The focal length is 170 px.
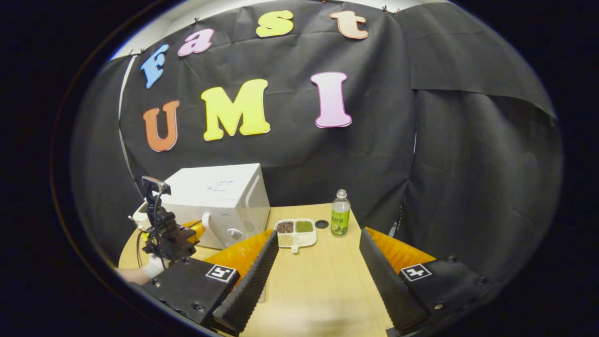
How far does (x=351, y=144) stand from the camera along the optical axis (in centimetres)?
75.8

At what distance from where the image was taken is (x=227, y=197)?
0.43 metres

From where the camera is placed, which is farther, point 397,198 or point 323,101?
point 397,198

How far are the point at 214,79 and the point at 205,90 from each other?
8.2 centimetres

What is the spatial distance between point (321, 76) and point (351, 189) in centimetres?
66.3

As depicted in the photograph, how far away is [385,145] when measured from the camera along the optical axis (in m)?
0.73

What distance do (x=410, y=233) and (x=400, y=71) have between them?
1.05 meters

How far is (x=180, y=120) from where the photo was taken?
65.7 centimetres

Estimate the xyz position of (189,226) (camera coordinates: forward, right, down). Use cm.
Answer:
(34.7, -30.4, 17.5)

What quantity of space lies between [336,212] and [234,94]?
748mm

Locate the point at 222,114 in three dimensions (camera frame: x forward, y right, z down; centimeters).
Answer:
(72.0, -39.2, -30.3)

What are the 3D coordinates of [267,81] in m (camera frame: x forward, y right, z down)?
(0.671, -0.161, -0.469)

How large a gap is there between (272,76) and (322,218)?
779 millimetres

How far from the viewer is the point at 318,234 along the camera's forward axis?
1.909 ft

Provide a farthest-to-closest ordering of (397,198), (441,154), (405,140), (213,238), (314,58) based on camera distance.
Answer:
1. (397,198)
2. (405,140)
3. (314,58)
4. (441,154)
5. (213,238)

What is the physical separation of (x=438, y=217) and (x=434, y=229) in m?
0.09

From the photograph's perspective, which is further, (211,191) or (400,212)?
(400,212)

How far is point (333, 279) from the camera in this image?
37.2cm

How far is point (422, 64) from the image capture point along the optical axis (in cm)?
45.3

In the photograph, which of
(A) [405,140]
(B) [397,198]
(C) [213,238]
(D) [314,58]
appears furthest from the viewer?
(B) [397,198]

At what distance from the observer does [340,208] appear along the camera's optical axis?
496mm

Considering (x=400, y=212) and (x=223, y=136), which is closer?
(x=223, y=136)

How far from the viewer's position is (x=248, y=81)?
2.194 ft
